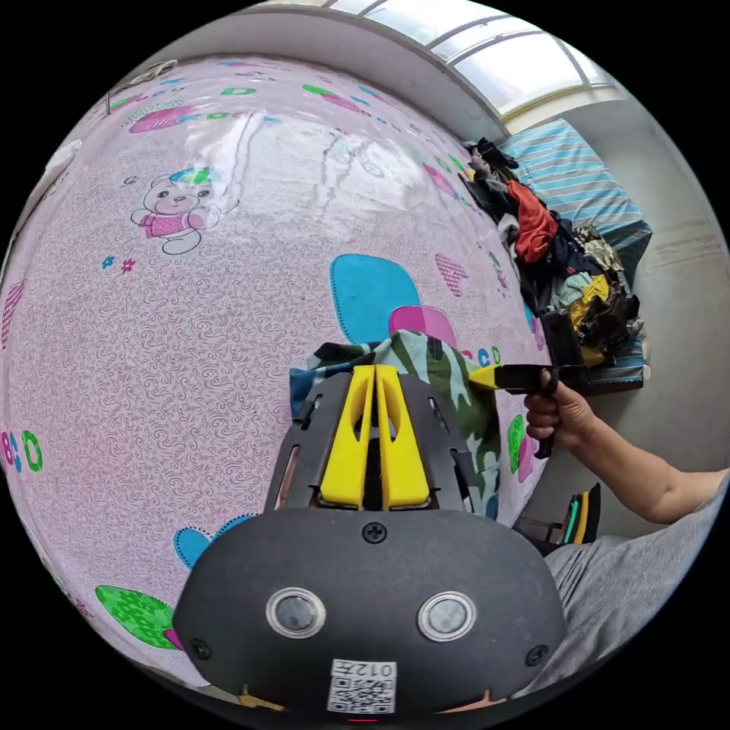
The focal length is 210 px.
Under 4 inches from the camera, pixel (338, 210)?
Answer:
No.
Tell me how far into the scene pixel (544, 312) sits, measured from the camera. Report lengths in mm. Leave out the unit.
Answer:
803
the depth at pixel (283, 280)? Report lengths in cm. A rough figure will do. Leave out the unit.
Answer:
20
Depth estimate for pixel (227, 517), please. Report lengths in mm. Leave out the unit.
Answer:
135
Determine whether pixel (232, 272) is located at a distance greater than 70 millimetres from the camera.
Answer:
Yes.
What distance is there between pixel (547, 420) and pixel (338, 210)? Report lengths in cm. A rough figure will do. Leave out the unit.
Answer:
41
